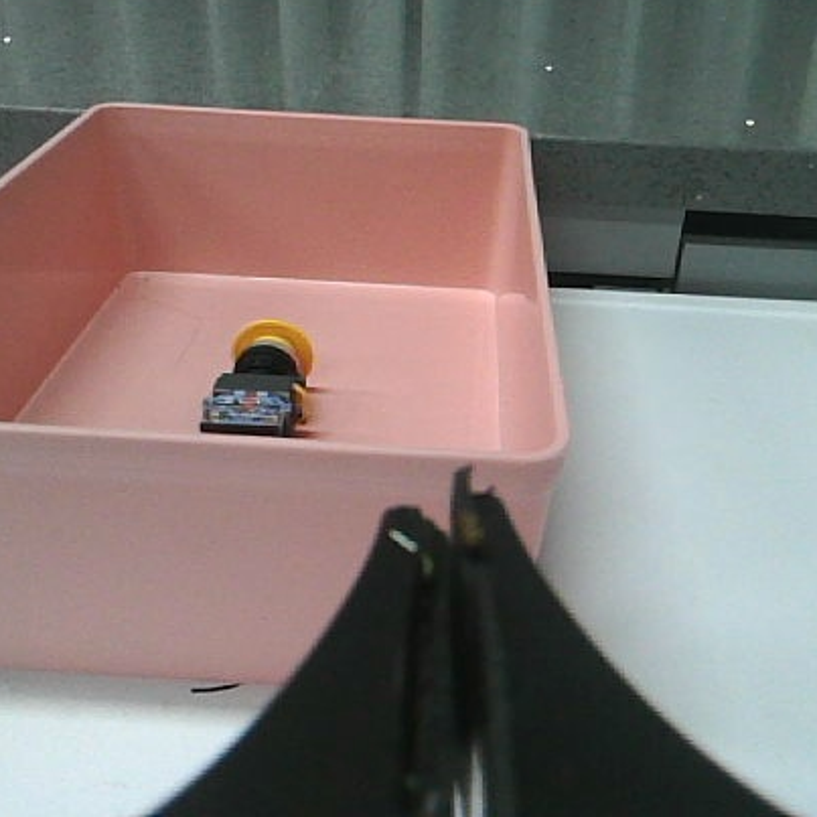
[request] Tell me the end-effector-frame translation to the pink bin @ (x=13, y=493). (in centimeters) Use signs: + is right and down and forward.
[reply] [-12.2, 8.0, 15.1]
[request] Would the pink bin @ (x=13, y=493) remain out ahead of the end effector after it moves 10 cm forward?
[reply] Yes
